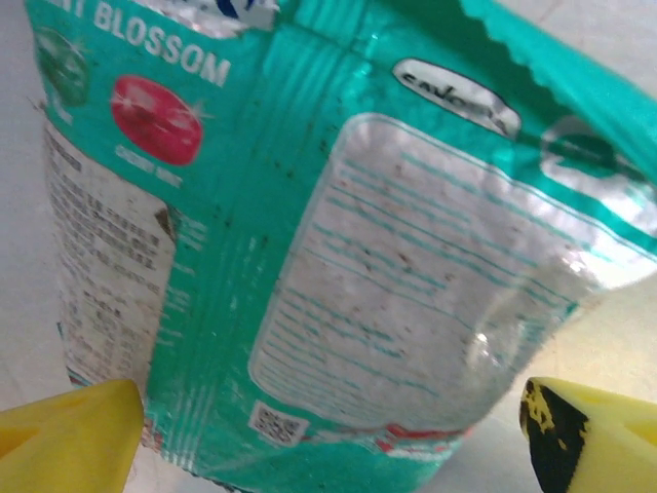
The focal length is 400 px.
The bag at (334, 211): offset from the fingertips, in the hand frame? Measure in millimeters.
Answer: 0 right / 51 up / 12 back
